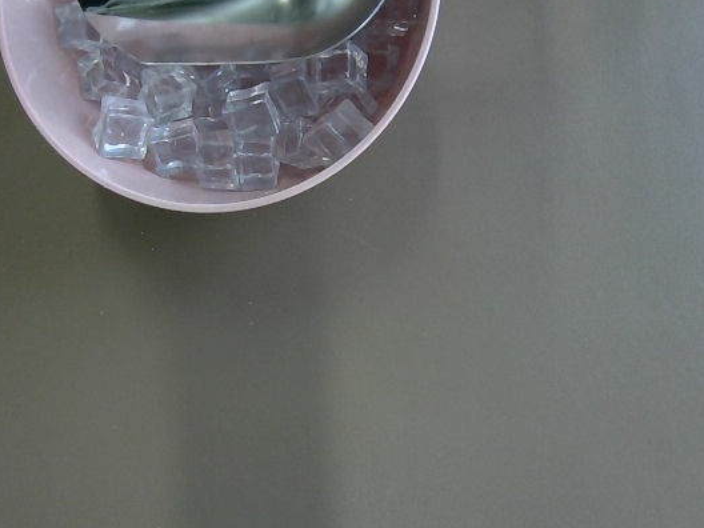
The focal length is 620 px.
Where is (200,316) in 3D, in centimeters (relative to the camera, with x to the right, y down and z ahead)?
(-9.0, 3.1, 36.4)

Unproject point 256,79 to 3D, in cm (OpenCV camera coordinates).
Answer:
(-4.7, -9.1, 29.9)

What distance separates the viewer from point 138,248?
1.201 ft

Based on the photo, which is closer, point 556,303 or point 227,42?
point 227,42

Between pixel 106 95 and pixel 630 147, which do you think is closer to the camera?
pixel 106 95

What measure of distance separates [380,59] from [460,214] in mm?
100

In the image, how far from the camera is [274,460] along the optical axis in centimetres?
36.0

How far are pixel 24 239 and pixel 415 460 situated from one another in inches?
10.56

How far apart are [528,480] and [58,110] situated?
1.035 feet

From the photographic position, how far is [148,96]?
30.4cm

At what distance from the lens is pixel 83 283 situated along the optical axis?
0.368 metres

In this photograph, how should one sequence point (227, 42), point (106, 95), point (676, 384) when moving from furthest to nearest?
point (676, 384) > point (106, 95) > point (227, 42)

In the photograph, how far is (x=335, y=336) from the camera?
1.176ft

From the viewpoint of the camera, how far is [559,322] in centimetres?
35.0

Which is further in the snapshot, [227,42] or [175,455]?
[175,455]

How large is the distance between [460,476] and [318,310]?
0.407 feet

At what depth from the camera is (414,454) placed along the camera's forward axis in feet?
1.165

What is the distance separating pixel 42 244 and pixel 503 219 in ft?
0.903

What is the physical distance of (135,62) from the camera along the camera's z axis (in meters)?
0.303

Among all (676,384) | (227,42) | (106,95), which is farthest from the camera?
(676,384)

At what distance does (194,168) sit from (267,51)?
0.242 feet

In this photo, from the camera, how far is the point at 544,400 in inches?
13.80

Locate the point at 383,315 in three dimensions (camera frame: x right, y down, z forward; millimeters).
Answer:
(18, 30, 357)
